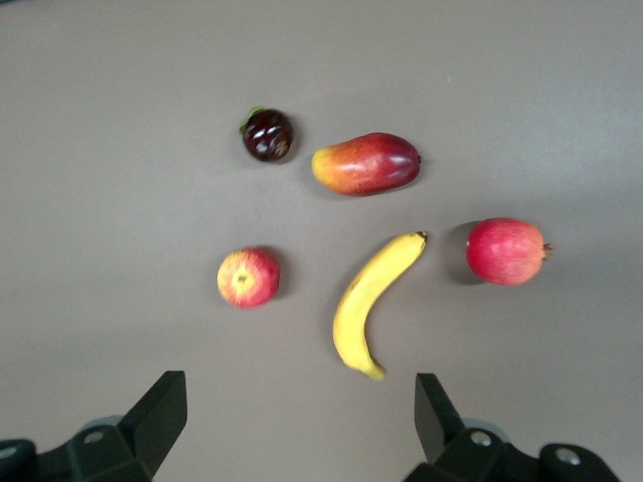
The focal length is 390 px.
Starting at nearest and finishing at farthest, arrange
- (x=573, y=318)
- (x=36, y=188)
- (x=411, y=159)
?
(x=411, y=159)
(x=573, y=318)
(x=36, y=188)

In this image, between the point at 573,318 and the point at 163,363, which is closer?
the point at 573,318

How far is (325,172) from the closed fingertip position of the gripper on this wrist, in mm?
310

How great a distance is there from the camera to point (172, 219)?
510 mm

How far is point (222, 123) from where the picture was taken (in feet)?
1.60

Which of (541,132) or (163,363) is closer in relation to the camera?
(541,132)

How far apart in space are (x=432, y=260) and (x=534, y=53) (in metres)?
0.27

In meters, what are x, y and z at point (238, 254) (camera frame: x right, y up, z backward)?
(-0.099, -0.011, -0.448)

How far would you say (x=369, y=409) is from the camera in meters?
0.51

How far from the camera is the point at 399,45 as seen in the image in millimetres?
456

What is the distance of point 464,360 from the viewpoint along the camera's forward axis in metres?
0.49

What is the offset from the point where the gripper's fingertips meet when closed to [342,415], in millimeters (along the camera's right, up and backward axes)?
(34, -164, -353)

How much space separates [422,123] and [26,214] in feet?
1.77

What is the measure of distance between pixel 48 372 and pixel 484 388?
604mm

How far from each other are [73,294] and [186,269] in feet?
0.56

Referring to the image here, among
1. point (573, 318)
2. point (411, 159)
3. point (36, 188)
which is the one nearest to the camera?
point (411, 159)

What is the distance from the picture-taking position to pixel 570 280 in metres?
0.47

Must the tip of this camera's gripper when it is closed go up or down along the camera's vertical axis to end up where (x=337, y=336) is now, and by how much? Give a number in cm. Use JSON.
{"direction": "down", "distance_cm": 4.9}

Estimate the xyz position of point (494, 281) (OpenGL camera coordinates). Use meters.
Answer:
(0.187, -0.040, -0.426)

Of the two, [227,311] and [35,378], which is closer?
[227,311]

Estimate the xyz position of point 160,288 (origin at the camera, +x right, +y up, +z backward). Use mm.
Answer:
(-221, -58, -523)

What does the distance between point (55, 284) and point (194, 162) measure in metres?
0.27

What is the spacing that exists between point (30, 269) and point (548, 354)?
2.291ft

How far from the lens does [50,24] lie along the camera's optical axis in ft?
1.63

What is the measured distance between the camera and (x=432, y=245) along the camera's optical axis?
47.9cm

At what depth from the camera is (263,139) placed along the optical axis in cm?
43.7

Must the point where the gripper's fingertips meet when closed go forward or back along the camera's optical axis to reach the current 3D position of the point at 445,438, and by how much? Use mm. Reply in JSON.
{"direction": "back", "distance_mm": 50}
